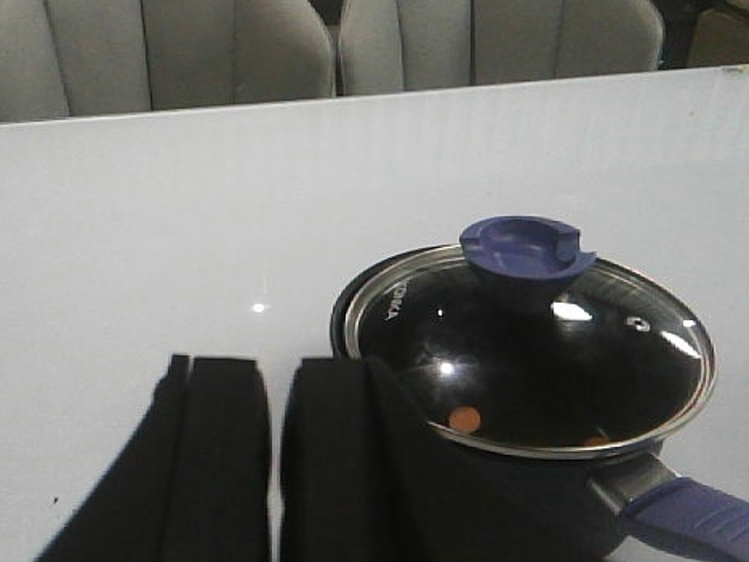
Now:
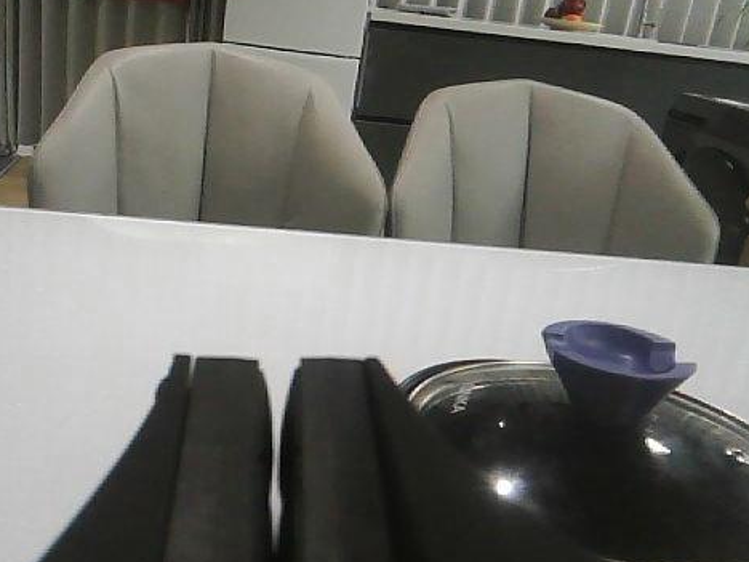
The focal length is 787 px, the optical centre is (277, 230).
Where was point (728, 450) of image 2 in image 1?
[629, 320]
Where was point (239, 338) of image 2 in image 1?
[203, 240]
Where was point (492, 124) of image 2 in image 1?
out of view
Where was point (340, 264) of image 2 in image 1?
[291, 137]
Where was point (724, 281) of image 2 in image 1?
[662, 89]
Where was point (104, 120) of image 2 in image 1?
[34, 12]
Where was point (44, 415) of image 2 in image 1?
[29, 349]
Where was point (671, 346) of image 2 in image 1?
[575, 235]
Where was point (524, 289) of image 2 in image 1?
[470, 133]
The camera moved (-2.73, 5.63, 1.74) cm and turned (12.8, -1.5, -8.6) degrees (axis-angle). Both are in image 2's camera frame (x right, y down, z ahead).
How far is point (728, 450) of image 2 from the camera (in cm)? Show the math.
Match in image 1: (629, 320)
Lens distortion: small
With the camera's turn undone = (629, 320) rotated by (-12.8, 1.5, 8.6) degrees = (644, 566)
Disparity in y = 566 - 450 = 116 px
Pixels from centre = 566 - 230 = 336 px
Depth = (focal length × move down - pixels from centre × move ahead) / disparity = (787 × 5.63 - 336 × 1.74) / 116 = (4430.81 - 584.64) / 116 = 3846.17 / 116 = 33.2 cm
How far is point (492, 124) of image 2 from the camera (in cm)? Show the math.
Match in image 1: out of view, so can't triangulate
Depth ≈ 117.7 cm
